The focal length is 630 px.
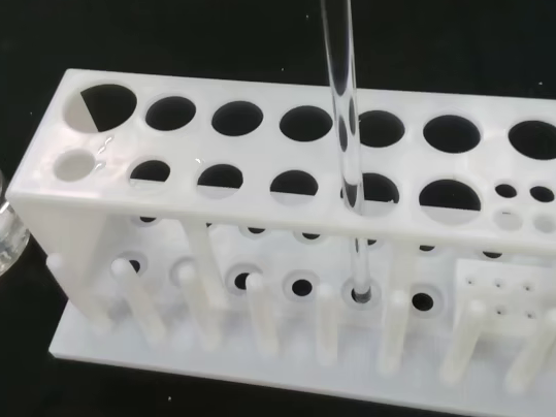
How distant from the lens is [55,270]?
0.804 feet

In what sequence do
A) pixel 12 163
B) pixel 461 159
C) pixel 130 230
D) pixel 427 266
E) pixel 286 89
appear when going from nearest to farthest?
pixel 461 159, pixel 286 89, pixel 427 266, pixel 130 230, pixel 12 163

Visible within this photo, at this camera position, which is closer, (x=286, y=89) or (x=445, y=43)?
(x=286, y=89)

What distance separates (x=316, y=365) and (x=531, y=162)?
12.4 centimetres

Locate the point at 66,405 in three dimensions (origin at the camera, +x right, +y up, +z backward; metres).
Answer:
(-0.094, -0.088, -0.284)

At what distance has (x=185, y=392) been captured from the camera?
28.3cm

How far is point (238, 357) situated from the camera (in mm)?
285

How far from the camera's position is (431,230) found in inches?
8.56

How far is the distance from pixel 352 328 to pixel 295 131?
0.09 meters

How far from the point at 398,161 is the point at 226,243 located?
0.12 m

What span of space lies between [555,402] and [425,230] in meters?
0.11

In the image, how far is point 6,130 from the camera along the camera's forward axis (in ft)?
1.25

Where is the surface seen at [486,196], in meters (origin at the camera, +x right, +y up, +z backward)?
(0.074, 0.004, -0.226)

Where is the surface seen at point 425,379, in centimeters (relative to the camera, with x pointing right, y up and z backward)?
(6.3, -7.3, -27.3)

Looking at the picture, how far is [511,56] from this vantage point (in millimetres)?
388

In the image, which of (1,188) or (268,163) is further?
(1,188)

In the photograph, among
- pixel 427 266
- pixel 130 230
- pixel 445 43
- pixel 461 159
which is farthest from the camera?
pixel 445 43

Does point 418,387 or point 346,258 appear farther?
point 346,258

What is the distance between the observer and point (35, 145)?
25.4 cm

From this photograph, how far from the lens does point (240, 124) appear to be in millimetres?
268

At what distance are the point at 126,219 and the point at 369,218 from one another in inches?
6.11

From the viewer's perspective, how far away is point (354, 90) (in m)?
0.19
